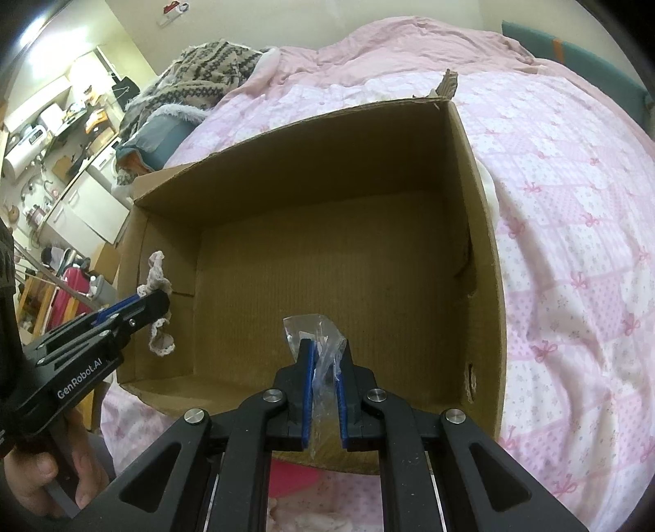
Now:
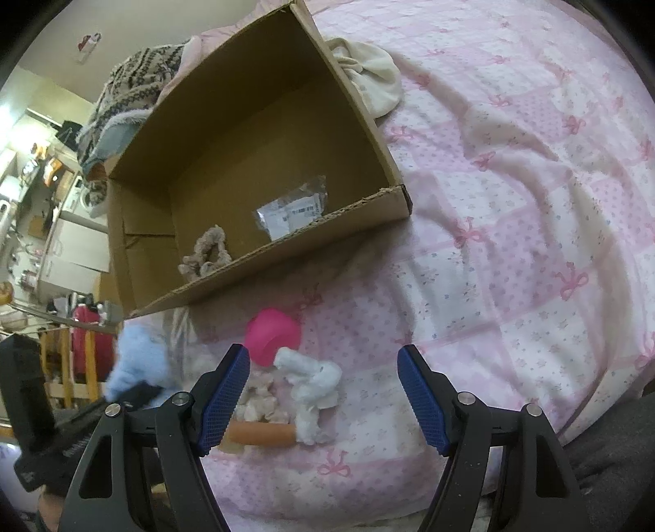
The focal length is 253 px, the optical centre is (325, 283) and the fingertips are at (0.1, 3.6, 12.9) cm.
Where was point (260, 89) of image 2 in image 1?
[355, 180]
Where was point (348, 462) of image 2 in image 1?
out of view
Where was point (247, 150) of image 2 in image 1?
[313, 244]
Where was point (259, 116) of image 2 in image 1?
[339, 205]
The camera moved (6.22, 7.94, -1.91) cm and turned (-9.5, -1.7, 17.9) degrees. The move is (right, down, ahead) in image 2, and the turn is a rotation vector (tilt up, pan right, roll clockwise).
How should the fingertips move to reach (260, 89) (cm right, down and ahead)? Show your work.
In image 1: (355, 180)
Lens distortion: too large to triangulate
Depth by eye: about 19.2 cm
Right of the camera: about -6.5 cm
Down from the camera: about -19.7 cm
Offset = (right, down, depth) - fingertips = (-6.5, -19.7, 19.2) - (0.1, 3.6, 12.9) = (-6.6, -23.3, 6.3) cm
If I closed now, would that point be between the fingertips? no
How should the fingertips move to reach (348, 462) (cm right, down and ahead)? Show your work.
In image 1: out of view, so can't triangulate
Depth by eye: about 13.5 cm
Right of the camera: about 1.5 cm
Down from the camera: about 11.7 cm
Offset = (right, down, depth) - fingertips = (1.5, 11.7, 13.5) - (0.1, 3.6, 12.9) = (1.4, 8.1, 0.6) cm
If I closed now, would that point be between the fingertips? no
